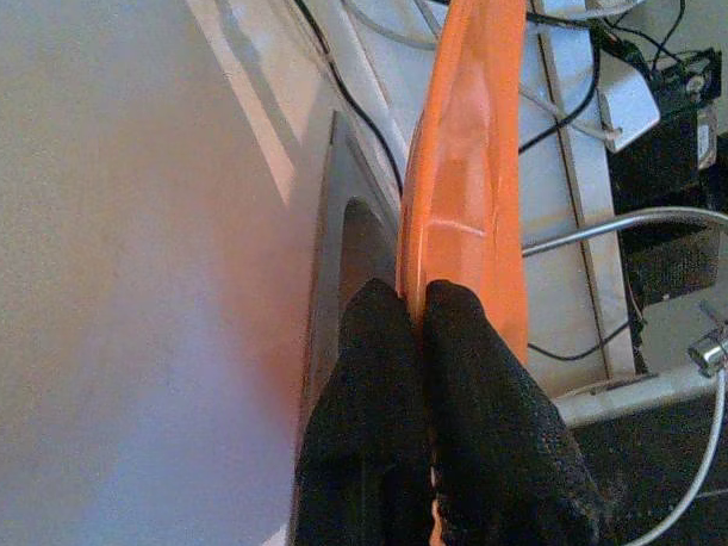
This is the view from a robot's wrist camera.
estimated depth of the surface at (x=24, y=255) - 11.5 cm
the surface at (x=41, y=514) distance from viewpoint - 10.1 cm
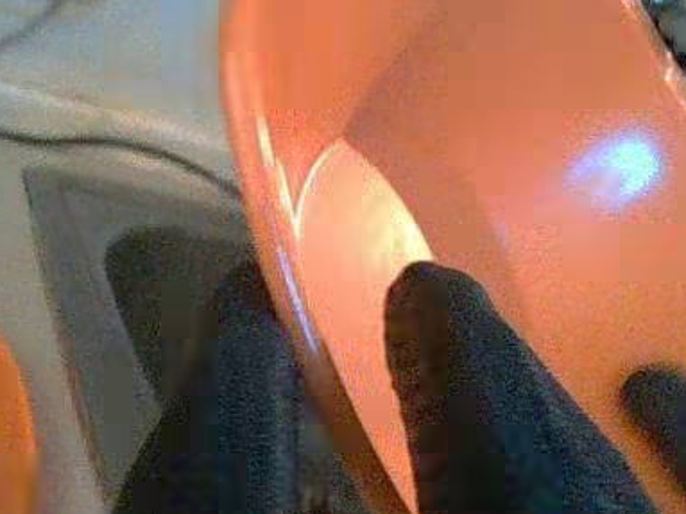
estimated depth of the surface at (x=56, y=61) - 49.3 cm
the surface at (x=29, y=222) distance from viewpoint - 38.8 cm
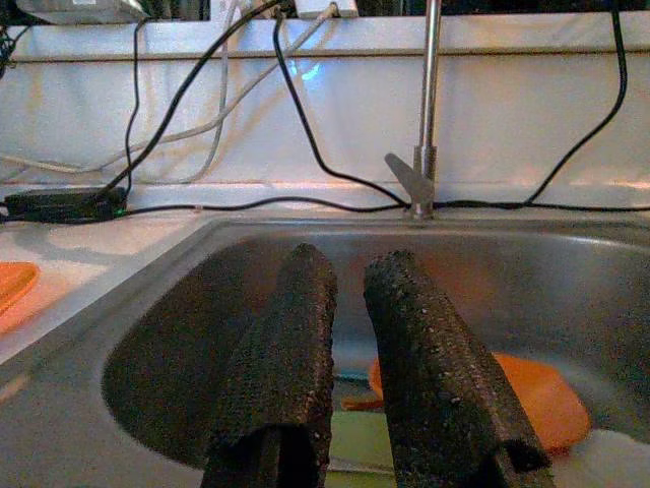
estimated depth of the surface at (x=640, y=357) - 40.2 cm
the surface at (x=300, y=221) distance from viewpoint - 48.8 cm
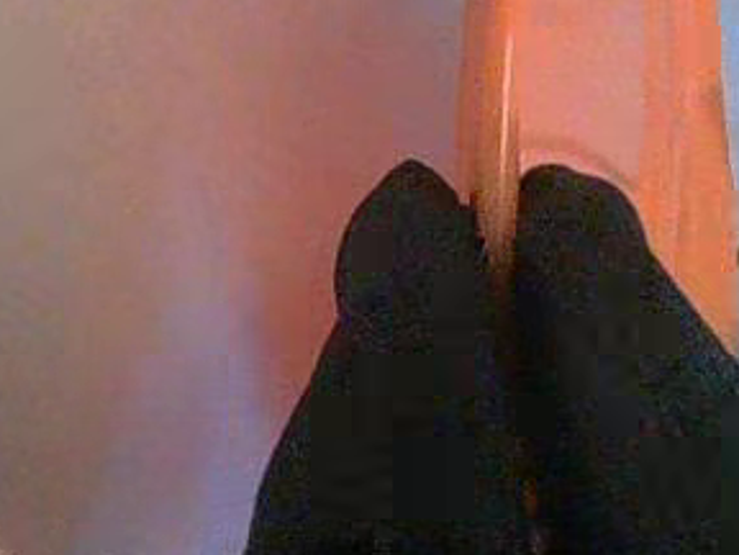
estimated depth of the surface at (x=686, y=553) - 6.2 cm
the surface at (x=329, y=396) distance from viewpoint - 7.0 cm
